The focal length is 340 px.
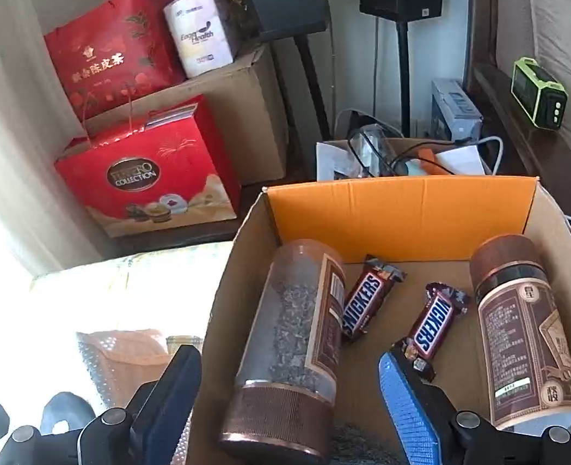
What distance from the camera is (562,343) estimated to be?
14.8 centimetres

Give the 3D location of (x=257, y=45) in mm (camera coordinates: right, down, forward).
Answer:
(-59, -385, 611)

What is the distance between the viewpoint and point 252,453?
15.6cm

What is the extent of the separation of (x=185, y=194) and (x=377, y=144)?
372 millimetres

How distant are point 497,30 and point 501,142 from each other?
35.2cm

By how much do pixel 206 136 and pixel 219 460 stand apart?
484 millimetres

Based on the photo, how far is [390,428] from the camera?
0.204m

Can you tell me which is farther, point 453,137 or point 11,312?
point 453,137

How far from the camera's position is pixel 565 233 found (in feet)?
0.597

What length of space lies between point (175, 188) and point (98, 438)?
580mm

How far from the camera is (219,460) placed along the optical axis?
16.0cm

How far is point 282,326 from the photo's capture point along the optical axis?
0.200 m

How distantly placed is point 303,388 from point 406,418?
0.092 m

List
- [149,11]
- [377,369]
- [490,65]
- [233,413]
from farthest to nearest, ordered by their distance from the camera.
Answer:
1. [490,65]
2. [149,11]
3. [377,369]
4. [233,413]

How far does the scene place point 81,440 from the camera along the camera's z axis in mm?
55

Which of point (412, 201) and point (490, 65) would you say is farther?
point (490, 65)

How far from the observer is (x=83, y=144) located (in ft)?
1.809

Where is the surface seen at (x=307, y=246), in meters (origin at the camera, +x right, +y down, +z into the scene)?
(0.017, 0.010, 0.258)

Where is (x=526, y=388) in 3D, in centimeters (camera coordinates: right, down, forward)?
(13.9, 8.6, 13.9)

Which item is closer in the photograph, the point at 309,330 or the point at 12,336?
the point at 309,330

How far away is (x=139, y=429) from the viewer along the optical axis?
6.6 centimetres

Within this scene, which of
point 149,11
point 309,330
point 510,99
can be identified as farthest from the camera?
point 510,99

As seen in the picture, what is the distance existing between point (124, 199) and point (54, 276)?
248mm
